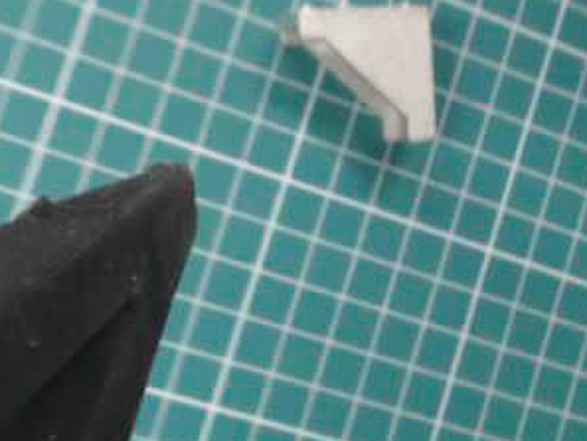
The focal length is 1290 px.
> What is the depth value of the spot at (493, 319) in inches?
around 10.8 inches
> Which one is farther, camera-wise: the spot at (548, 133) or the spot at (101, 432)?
the spot at (548, 133)
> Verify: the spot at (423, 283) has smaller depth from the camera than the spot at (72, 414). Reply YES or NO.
NO
